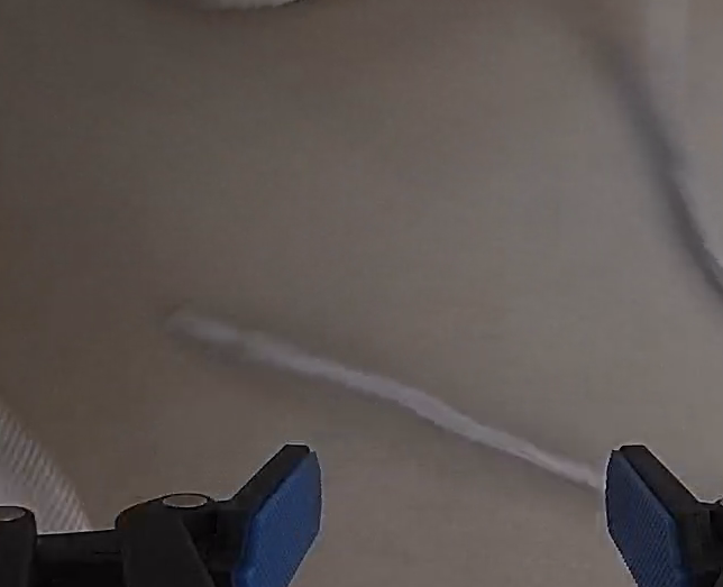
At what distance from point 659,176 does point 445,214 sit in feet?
0.242

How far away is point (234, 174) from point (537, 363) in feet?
0.330

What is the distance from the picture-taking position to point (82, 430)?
211 millimetres

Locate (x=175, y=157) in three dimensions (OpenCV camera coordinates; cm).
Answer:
(-5.3, -3.8, 23.4)

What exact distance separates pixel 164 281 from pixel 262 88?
2.54 inches

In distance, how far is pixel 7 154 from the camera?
0.744 feet

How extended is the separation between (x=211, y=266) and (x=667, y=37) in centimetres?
17.4

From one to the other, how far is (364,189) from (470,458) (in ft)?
0.266

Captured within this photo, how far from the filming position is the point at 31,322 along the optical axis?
217 millimetres

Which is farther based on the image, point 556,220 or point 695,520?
point 556,220

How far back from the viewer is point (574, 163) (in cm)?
24.9

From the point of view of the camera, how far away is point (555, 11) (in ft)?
0.868

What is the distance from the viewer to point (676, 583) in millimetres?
88

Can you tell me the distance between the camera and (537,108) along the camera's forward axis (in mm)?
252

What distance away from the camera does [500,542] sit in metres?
0.219

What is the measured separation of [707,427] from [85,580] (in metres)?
0.200

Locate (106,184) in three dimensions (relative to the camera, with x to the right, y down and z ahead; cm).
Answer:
(-7.3, -3.0, 23.0)

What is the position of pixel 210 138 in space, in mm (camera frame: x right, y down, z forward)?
(-44, -44, 237)

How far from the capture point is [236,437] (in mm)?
217

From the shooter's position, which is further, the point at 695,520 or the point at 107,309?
the point at 107,309
